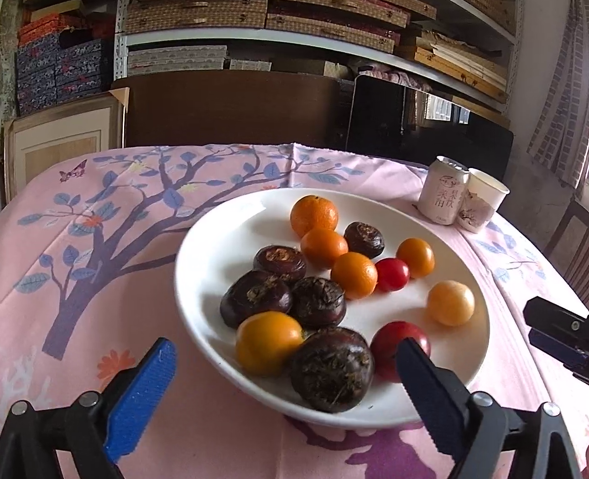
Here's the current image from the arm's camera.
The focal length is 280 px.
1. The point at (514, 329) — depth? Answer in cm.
about 21.6 cm
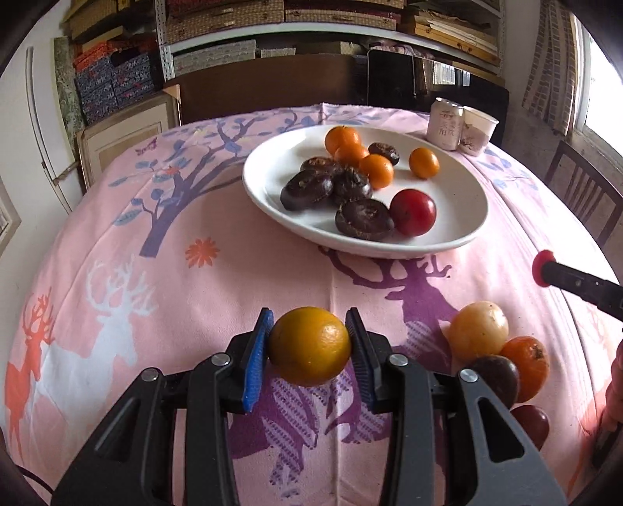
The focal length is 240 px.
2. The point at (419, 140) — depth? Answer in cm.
about 28.2 cm
